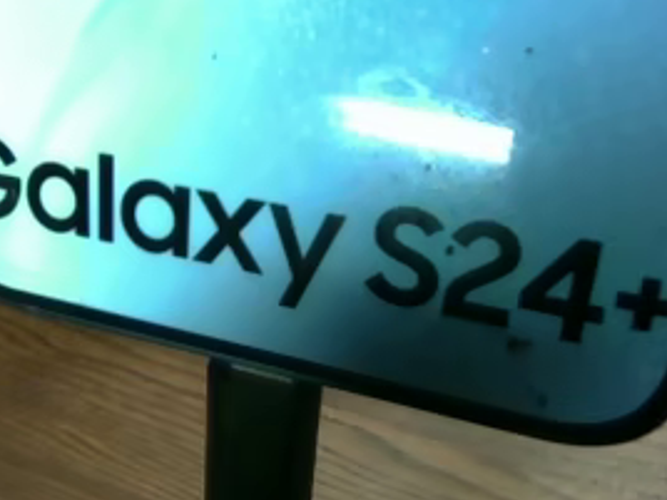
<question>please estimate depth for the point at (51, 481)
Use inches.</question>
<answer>Approx. 16.2 inches.</answer>
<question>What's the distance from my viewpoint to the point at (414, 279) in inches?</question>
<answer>Approx. 2.6 inches.</answer>
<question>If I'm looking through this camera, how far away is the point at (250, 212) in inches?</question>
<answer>Approx. 2.7 inches.</answer>
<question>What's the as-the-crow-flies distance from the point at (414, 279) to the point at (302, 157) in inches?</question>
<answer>Approx. 0.5 inches.</answer>
